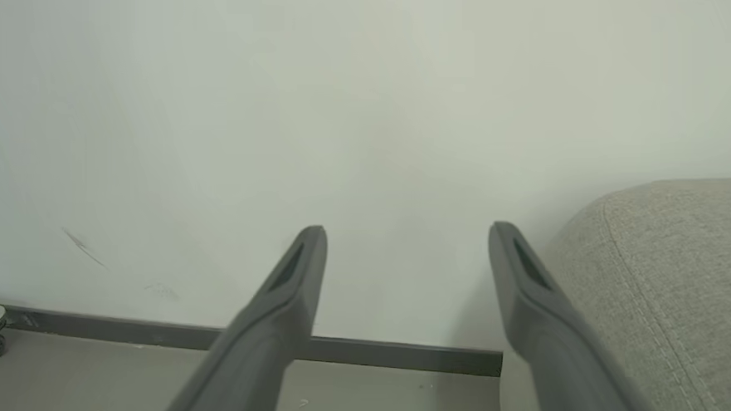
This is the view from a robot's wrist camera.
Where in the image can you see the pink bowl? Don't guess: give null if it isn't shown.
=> null
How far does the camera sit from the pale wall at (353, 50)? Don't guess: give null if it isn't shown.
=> 33.5 cm
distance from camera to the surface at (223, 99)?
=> 37.9 cm
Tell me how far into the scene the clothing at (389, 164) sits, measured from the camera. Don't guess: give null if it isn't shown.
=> null
